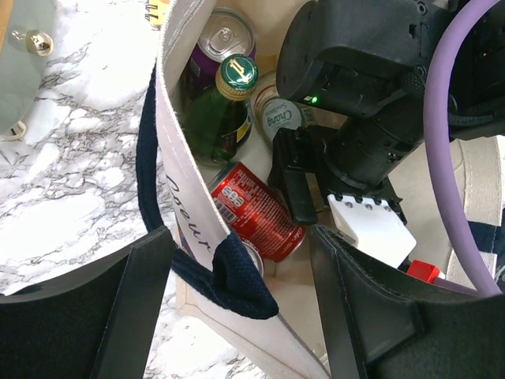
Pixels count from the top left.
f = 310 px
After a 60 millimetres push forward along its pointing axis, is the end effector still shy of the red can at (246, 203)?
yes
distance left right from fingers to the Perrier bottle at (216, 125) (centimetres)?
left 2.4
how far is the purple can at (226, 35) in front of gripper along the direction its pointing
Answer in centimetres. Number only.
20.6
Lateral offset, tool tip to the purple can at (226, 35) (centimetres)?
left 1.7
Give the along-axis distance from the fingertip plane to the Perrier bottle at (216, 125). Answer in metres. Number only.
0.124
